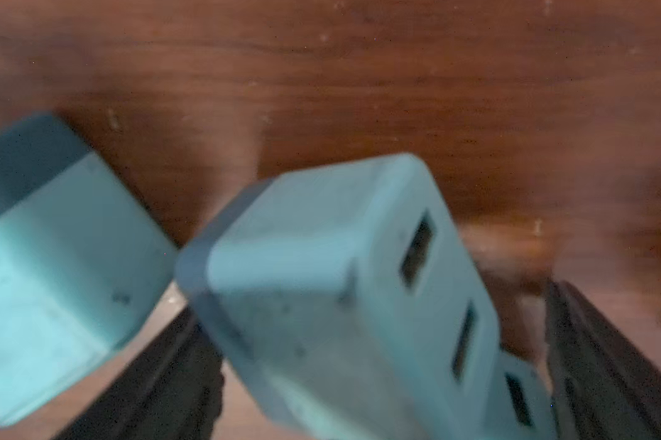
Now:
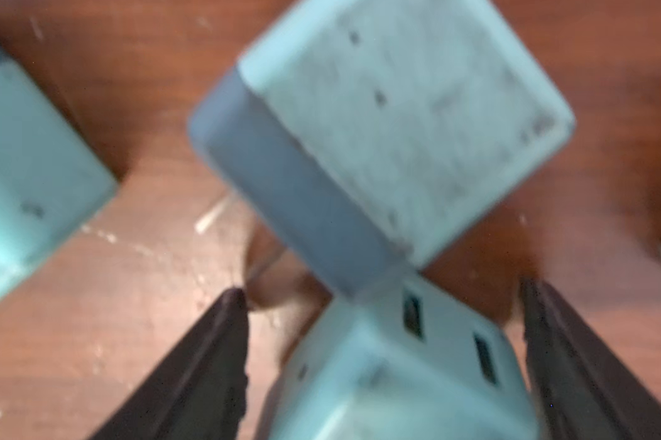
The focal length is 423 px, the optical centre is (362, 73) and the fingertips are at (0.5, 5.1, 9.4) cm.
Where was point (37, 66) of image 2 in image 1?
[112, 151]
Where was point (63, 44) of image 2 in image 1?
[136, 134]
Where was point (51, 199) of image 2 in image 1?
[134, 284]
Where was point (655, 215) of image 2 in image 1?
out of view
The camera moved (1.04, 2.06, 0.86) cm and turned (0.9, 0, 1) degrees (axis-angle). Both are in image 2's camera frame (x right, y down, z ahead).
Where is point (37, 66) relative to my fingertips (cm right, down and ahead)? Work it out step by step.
In image 1: (112, 151)
Lens distortion: small
With the camera's turn undone = (112, 151) rotated by (-0.9, 0, -1) degrees = (113, 162)
Parallax in y = 162 - 66 = 96 px
Pixels from centre = 162 - 73 = 89 px
Depth = (focal length * move down - pixels from centre * move ahead) / parallax = (423 * 2.06 - 89 * 0.86) / 96 = (871.38 - 76.54) / 96 = 794.84 / 96 = 8.3 cm
Right of the camera = (x - centre x) * depth / focal length = (37 - 362) * 8.3 / 423 = -6.4 cm
Down from the camera = (y - centre y) * depth / focal length = (66 - 73) * 8.3 / 423 = -0.1 cm
From the fingertips = (right, down, depth) - fingertips = (-6.4, -0.1, 8.3) - (0.5, 5.1, 9.4) = (-6.9, -5.2, -1.1) cm
Between the fingers? no
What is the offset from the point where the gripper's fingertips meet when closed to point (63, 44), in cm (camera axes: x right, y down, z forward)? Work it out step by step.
In image 1: (136, 134)
Lens distortion: small
With the camera's turn undone = (136, 134) rotated by (-0.9, 0, -1) degrees = (137, 145)
Parallax in y = 145 - 44 = 101 px
Pixels from centre = 145 - 73 = 72 px
Depth = (focal length * move down - pixels from centre * move ahead) / parallax = (423 * 2.06 - 72 * 0.86) / 101 = (871.38 - 61.92) / 101 = 809.46 / 101 = 8.0 cm
Right of the camera = (x - centre x) * depth / focal length = (63 - 362) * 8.0 / 423 = -5.7 cm
Down from the camera = (y - centre y) * depth / focal length = (44 - 73) * 8.0 / 423 = -0.5 cm
From the fingertips = (right, down, depth) - fingertips = (-5.7, -0.5, 8.0) - (0.5, 5.1, 9.4) = (-6.2, -5.6, -1.4) cm
Between the fingers? no
